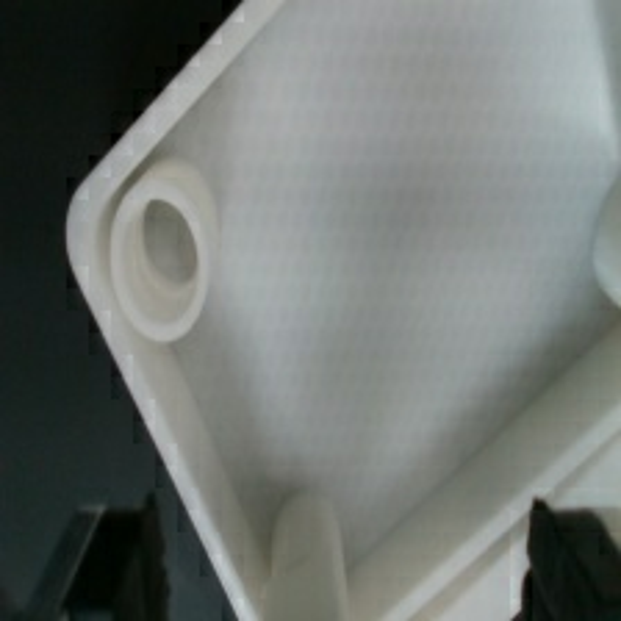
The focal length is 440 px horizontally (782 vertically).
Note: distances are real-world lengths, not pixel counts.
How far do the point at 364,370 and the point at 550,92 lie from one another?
97 millimetres

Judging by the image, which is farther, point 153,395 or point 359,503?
point 359,503

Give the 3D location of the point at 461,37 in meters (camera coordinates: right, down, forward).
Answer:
(0.056, -0.058, 0.168)

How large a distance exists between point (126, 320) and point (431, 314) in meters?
0.12

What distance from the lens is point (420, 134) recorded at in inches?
6.84

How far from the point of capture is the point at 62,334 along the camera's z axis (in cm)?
18.2

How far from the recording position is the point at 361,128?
172 millimetres

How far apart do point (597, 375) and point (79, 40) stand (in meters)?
0.22

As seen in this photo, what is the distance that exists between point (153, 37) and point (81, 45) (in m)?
0.03

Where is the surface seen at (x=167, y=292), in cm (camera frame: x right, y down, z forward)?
(-5.6, -0.3, 16.5)

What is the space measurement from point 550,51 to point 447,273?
0.201ft

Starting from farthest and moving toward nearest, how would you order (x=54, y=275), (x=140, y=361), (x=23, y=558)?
(x=23, y=558) → (x=54, y=275) → (x=140, y=361)

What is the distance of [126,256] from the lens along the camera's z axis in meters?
0.15

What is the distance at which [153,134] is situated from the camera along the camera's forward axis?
0.14m

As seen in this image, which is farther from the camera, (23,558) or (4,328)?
(23,558)

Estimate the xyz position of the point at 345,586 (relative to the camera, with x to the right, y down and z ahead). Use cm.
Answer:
(1.2, 6.3, 17.5)

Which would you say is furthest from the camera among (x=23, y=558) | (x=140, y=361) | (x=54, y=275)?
(x=23, y=558)

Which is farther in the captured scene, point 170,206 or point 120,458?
point 120,458

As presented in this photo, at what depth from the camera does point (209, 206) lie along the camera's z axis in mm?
164

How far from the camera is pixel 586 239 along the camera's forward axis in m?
0.19

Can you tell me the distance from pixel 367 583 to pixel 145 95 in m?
0.15

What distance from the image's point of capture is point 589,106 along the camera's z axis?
6.94 inches

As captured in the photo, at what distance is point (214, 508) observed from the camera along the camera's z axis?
6.89 inches
